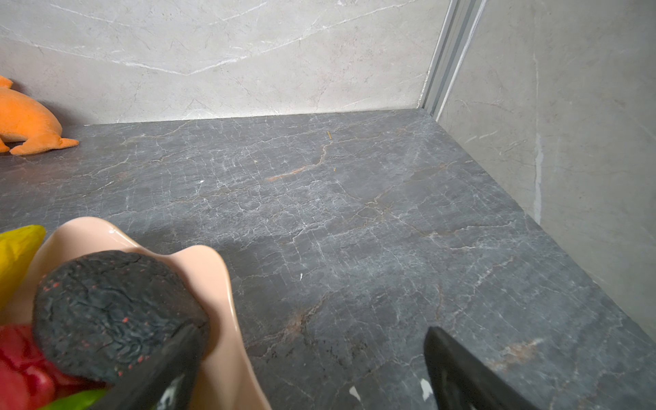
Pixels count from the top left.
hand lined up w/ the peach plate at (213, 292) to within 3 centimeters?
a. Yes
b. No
b.
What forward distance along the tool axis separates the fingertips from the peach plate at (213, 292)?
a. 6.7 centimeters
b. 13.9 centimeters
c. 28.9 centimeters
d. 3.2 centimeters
d.
